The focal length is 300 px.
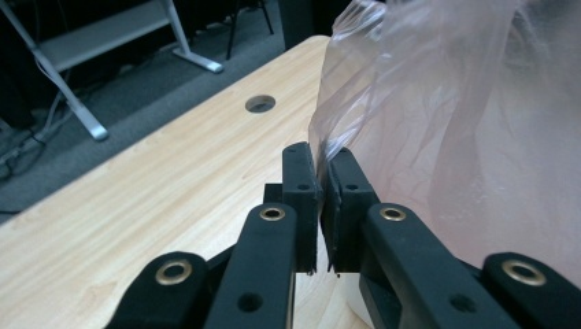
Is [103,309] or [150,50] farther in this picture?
[150,50]

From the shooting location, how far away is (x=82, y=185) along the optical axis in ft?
1.282

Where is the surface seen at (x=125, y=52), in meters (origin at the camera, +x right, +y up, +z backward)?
(-1.090, 0.739, -1.949)

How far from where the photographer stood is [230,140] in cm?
42.5

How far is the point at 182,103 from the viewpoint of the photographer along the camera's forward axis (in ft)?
5.462

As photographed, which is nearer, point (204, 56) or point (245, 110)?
point (245, 110)

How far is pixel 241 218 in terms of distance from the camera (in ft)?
1.091

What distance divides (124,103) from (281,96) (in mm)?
1586

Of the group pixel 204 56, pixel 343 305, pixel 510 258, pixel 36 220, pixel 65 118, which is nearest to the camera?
pixel 510 258

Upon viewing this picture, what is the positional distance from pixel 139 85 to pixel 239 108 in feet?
5.492

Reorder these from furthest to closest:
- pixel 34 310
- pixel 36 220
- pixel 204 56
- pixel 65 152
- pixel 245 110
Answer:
pixel 204 56, pixel 65 152, pixel 245 110, pixel 36 220, pixel 34 310

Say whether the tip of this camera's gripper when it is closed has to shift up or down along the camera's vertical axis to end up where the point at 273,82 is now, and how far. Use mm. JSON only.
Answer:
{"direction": "up", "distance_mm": 145}

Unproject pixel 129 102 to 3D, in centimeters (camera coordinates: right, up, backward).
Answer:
(-94.2, 36.7, -173.1)

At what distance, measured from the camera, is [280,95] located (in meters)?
0.491

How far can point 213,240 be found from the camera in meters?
0.317

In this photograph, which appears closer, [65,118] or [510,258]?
[510,258]

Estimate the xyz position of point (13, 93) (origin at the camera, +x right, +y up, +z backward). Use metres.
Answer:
(-1.455, 0.372, -1.549)

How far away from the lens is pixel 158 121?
5.160ft

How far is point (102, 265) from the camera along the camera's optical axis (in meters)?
0.308

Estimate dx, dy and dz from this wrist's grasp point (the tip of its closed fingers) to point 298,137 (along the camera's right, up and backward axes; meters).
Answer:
(0.001, 0.040, -0.304)

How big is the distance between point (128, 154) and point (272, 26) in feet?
6.770

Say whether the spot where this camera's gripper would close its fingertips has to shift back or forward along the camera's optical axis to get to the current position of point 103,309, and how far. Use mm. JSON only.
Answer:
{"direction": "forward", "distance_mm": 166}

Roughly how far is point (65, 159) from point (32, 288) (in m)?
1.410

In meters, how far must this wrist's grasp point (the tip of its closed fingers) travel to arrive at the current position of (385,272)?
0.052

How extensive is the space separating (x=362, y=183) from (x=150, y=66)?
2251 mm

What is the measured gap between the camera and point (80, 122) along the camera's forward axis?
163.0 cm

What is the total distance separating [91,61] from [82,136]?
1.922 feet
